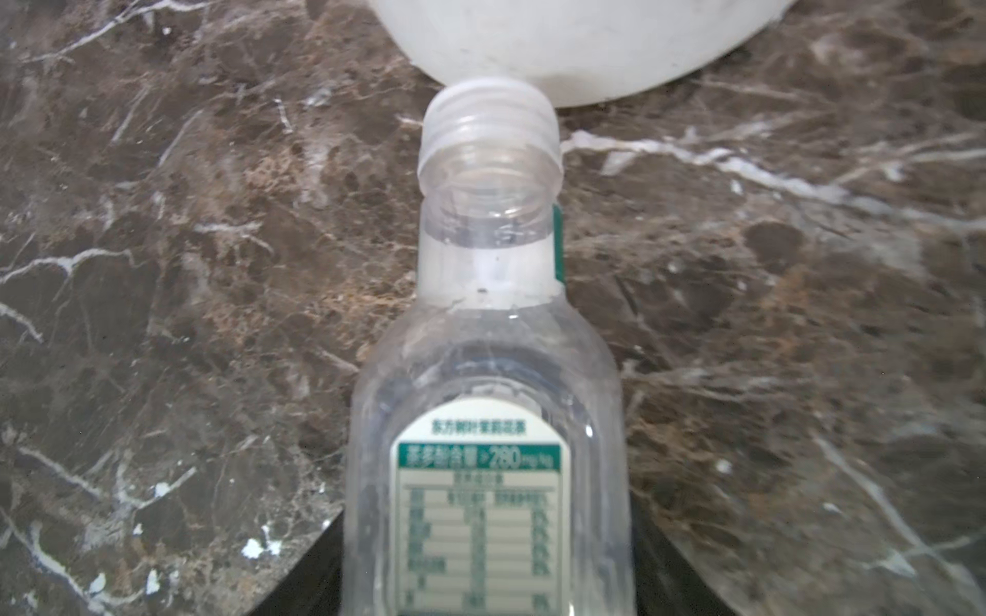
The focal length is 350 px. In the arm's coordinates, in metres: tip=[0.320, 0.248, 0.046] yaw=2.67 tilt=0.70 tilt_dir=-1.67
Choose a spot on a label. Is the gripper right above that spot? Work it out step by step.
Label: pixel (480, 476)
Where the gripper would land: (488, 501)
Gap right in the picture ≈ 0.010 m, ignoring height (the point only appears left of the landing spot because of the viewpoint)
Gap up in the picture ≈ 0.016 m
Picture right, in the arm's axes = (cos(yaw), sin(yaw)) = (cos(2.67), sin(2.67)) = (-0.891, 0.454)
Picture up, in the arm's axes = (-sin(yaw), cos(yaw)) = (-0.454, -0.891)
Move = gap right · picture right + gap up · picture up = 0.010 · (-0.891, 0.454) + 0.016 · (-0.454, -0.891) = (-0.016, -0.010) m
Goal = tip + move = (0.320, 0.248) + (-0.016, -0.010) = (0.304, 0.238) m
Distance to move = √((-0.016)² + (-0.010)²) = 0.019 m
Lined up (within 0.02 m)? 0.019 < 0.02, so yes
